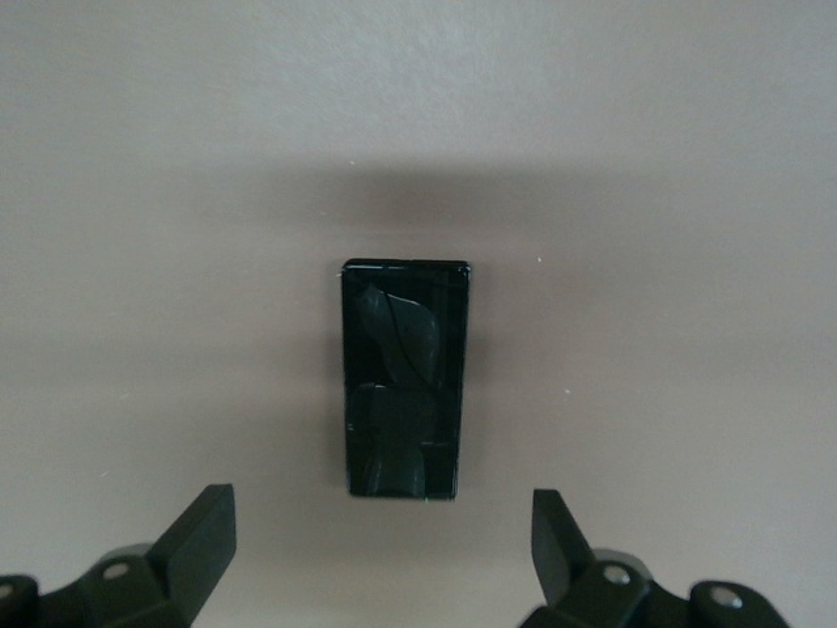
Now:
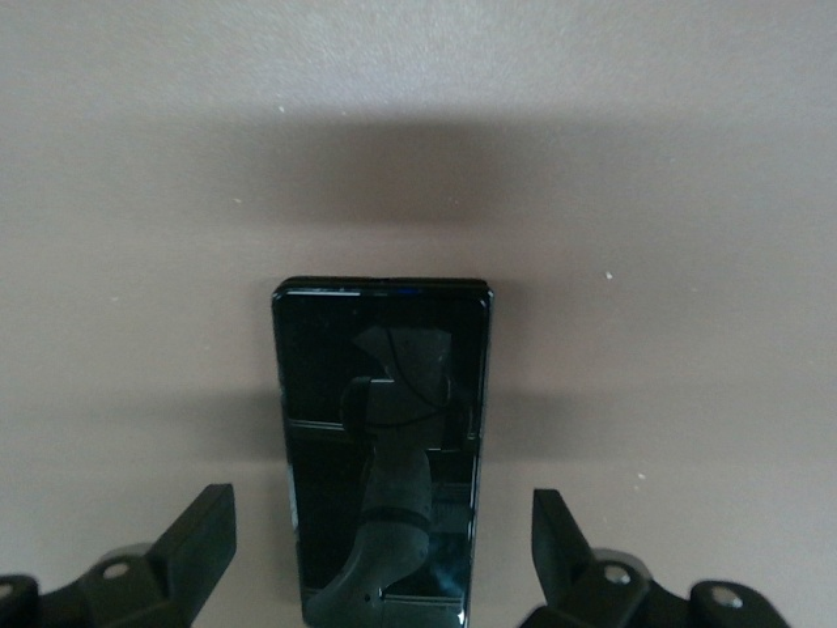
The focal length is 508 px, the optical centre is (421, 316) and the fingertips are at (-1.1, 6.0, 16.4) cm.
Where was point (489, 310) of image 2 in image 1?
[468, 280]
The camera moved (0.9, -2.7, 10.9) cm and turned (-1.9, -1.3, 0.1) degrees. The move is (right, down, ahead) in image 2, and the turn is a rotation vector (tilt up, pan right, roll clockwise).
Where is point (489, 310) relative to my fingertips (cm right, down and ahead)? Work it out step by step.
Match in image 1: (468, 280)
Lens distortion: small
Corrected for the turn = (468, 280) rotated by (1.9, 1.3, -0.1) degrees = (480, 263)
Disparity in y = 263 − 310 = -47 px
Pixels from centre = 263 − 316 = -53 px
Depth = (focal length × move down − pixels from centre × move ahead) ÷ disparity = (508 × (-2.7) − (-53) × 10.9) ÷ (-47) = (-1371.6 − (-577.7)) ÷ (-47) = -793.9 ÷ (-47) = 16.9 cm
Right of the camera = (x − centre x) × depth ÷ focal length = (489 − 421) × 16.9 ÷ 508 = 2.3 cm
Down from the camera = (y − centre y) × depth ÷ focal length = (310 − 316) × 16.9 ÷ 508 = -0.2 cm
Offset = (right, down, depth) − fingertips = (2.3, -0.2, 16.9) − (-1.1, 6.0, 16.4) = (3.4, -6.2, 0.5) cm
Between the fingers? no
